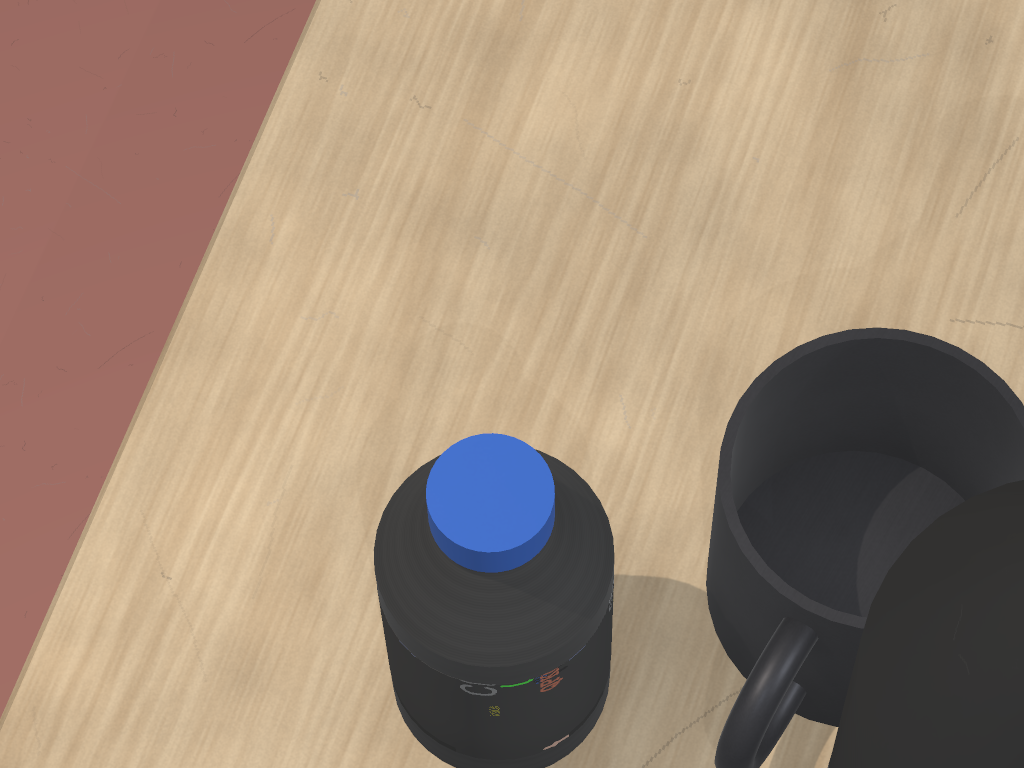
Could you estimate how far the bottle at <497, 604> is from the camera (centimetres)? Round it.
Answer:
~73 cm
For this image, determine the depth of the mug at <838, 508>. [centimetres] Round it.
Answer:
~84 cm
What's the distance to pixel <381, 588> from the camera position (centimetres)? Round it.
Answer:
~74 cm
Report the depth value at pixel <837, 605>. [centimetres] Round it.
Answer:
~83 cm
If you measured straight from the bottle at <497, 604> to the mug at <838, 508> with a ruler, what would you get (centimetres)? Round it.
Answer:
~15 cm
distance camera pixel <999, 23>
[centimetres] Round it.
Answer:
~91 cm
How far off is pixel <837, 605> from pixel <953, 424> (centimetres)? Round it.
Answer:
~6 cm
